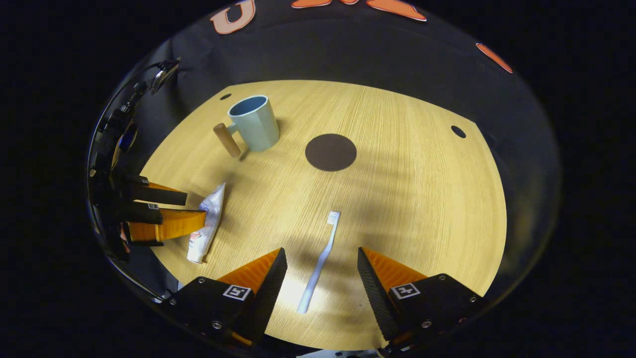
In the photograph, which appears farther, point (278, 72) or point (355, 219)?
point (278, 72)

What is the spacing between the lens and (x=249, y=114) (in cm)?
18.8

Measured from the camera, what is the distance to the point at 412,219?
0.590ft

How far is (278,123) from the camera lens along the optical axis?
0.298m

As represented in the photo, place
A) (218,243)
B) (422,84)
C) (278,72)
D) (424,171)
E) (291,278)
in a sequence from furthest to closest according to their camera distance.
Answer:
(278,72) > (422,84) > (424,171) > (218,243) > (291,278)

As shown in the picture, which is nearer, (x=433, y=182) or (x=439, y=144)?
(x=433, y=182)

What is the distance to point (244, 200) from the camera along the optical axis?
211mm

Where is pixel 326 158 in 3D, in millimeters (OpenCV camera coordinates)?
(11, -42, 236)

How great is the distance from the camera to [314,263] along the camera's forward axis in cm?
16.2

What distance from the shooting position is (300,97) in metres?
0.360

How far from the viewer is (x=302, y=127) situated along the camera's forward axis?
0.924 feet

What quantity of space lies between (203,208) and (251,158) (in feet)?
0.407

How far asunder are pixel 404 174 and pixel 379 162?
0.145ft

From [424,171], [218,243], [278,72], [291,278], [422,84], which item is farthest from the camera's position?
[278,72]

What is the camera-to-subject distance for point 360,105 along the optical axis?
1.051 ft

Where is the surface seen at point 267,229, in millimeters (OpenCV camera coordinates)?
(-66, 67, 188)

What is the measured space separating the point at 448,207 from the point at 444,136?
20.0 centimetres

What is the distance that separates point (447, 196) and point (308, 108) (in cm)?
34.1

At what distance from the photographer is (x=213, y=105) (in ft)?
1.397

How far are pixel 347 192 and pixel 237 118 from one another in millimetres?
195

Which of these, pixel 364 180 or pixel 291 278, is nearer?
pixel 291 278

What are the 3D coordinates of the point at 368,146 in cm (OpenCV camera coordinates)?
(8.0, -6.8, 24.5)

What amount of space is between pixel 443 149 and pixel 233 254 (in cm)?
41.3
